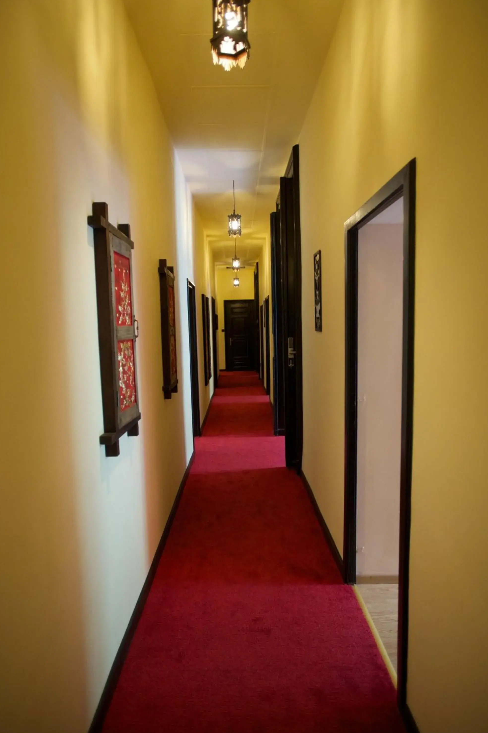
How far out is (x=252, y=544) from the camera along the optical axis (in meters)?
3.00

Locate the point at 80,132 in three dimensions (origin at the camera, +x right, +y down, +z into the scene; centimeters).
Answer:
(-59, -85, 158)

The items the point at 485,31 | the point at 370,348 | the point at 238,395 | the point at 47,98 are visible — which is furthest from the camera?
the point at 238,395

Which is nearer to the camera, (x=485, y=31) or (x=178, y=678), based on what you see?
(x=485, y=31)

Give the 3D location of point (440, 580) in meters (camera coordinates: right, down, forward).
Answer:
(0.58, 0.63, 1.29)

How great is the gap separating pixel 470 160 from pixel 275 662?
2040 millimetres

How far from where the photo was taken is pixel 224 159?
4407mm

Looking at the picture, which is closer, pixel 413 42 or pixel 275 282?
pixel 413 42

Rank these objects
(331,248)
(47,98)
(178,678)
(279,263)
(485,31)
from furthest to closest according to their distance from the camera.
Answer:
(279,263), (331,248), (178,678), (47,98), (485,31)

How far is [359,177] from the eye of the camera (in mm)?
2067

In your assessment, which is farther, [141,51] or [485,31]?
[141,51]

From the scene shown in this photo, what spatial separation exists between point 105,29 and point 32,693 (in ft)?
8.00

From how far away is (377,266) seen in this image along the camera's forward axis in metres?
2.29

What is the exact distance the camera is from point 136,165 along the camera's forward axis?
2.51m

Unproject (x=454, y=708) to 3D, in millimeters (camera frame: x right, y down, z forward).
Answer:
(584, 948, 1213)

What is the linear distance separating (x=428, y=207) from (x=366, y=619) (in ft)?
6.46

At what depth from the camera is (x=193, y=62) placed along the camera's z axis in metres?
2.72

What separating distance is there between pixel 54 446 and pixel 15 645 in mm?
488

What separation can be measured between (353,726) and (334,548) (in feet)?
3.98

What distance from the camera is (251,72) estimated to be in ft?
9.29

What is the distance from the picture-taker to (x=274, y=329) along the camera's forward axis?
5.90m

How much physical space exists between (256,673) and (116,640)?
61cm

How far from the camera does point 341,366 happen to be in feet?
8.26
